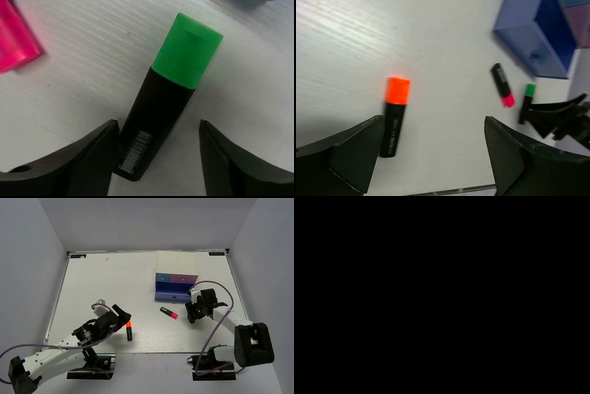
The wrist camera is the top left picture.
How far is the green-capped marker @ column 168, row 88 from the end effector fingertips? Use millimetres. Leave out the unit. 30
